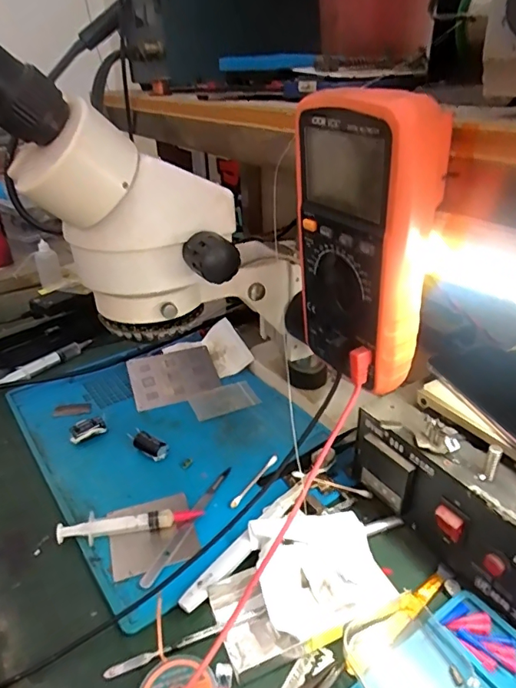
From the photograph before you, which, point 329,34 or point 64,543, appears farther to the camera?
point 329,34

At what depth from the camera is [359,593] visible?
34.3 cm

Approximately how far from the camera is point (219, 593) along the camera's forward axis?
33.8 cm

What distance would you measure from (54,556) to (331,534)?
21.8cm

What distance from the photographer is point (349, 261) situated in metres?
0.291

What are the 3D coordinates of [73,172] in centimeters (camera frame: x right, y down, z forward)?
(-11.2, -10.5, 29.3)

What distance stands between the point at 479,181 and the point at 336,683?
12.03 inches

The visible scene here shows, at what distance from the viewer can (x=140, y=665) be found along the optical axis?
303 mm

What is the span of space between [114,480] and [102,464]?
0.091ft

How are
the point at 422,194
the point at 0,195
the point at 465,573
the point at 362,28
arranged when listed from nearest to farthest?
1. the point at 422,194
2. the point at 465,573
3. the point at 362,28
4. the point at 0,195

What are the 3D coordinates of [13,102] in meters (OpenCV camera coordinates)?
(-0.135, -0.133, 0.265)

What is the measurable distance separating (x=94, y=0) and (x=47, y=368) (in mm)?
886

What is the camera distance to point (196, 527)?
392 mm

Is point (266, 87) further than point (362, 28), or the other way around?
point (362, 28)

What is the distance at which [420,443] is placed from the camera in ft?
1.119

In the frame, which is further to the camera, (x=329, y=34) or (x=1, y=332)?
(x=1, y=332)

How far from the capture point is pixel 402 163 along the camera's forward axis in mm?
236

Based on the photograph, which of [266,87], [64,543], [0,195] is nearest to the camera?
[64,543]

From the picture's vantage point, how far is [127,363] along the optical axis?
59.2 cm

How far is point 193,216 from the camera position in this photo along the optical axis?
1.113 ft

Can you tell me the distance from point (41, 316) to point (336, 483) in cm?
49.4

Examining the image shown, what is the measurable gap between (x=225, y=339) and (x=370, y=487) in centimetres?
27.2

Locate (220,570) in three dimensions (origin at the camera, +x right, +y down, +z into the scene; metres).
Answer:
(-0.027, 0.165, 0.349)
